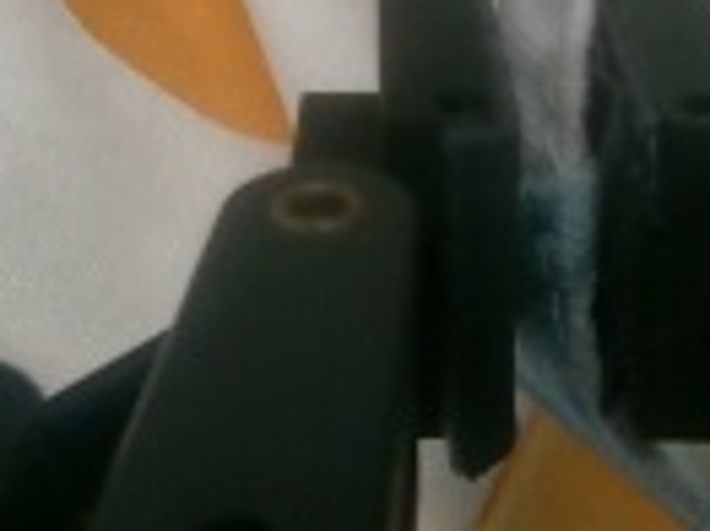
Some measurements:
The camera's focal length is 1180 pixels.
Prompt: How far does the camera sit from the surface at x=2, y=398, in cm? Round it. Digits only.
Response: 7

Prompt: Give me the range from the camera to the surface at x=268, y=100. Measure in cm. Round it. Digits only.
Response: 18

Prompt: Give me the depth of the surface at x=588, y=425. Measure in cm. Round it. Digits only.
Response: 10

